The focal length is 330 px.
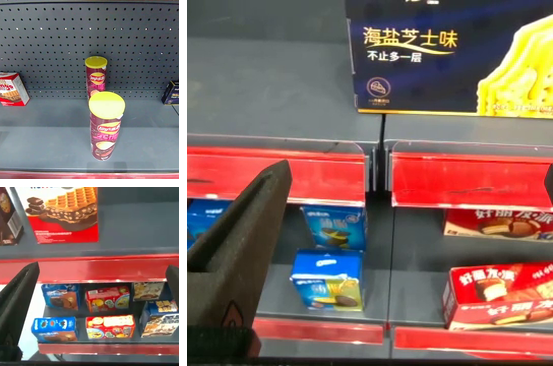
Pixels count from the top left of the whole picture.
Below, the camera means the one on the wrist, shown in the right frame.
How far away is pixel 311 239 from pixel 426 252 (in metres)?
0.216

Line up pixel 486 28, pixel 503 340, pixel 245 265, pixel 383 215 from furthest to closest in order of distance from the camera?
pixel 383 215, pixel 503 340, pixel 486 28, pixel 245 265

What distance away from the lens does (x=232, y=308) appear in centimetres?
7.9

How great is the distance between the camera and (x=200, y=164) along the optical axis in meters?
0.248

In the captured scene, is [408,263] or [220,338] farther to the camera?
[408,263]

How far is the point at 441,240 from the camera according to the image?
620 millimetres

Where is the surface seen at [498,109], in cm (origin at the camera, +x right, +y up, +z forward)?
(9.5, 5.5, 23.7)

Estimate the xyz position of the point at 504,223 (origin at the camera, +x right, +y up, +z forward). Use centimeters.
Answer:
(24.6, -7.3, 58.4)

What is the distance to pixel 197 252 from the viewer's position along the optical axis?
8.2 centimetres

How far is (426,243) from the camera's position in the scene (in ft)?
2.029

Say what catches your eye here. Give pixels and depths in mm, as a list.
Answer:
- dark blue cracker box (481,56): 209 mm

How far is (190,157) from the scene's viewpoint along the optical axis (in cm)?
24.6

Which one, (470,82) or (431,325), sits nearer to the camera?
(470,82)

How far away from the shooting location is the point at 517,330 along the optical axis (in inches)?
20.09

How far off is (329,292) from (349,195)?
0.298 meters

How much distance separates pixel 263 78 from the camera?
0.954 feet

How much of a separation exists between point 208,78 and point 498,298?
0.440 m

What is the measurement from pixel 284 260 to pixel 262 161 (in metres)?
0.412
